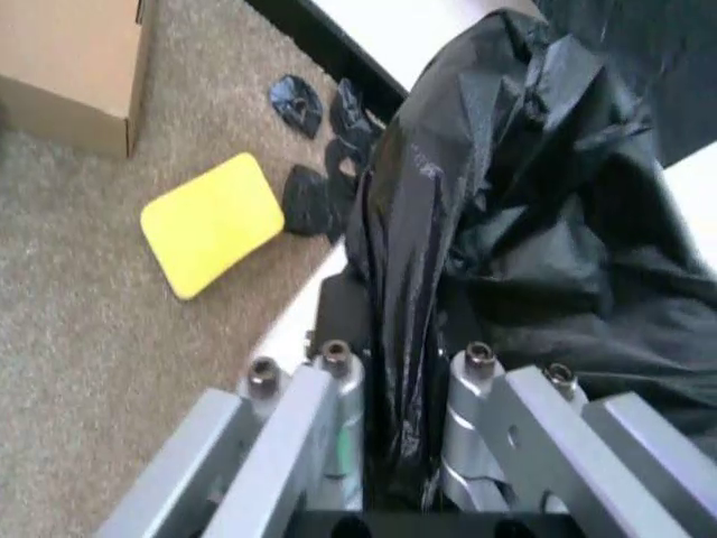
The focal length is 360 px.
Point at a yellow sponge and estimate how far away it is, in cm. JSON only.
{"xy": [207, 223], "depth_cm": 31.9}
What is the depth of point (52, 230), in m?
0.28
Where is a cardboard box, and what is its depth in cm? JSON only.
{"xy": [73, 55], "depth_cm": 26.2}
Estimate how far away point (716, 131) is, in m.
0.34
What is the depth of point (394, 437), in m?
0.10
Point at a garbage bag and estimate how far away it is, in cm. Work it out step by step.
Location: (295, 100)
Endpoints: (284, 120), (314, 90)
Size in pixels = √((314 − 284)² + (120 − 90)²) = 42 px
Real size ≈ 5.1 cm
Depth = focal length × real size / size in pixels = 360 × 5.1 / 42 = 43.7 cm
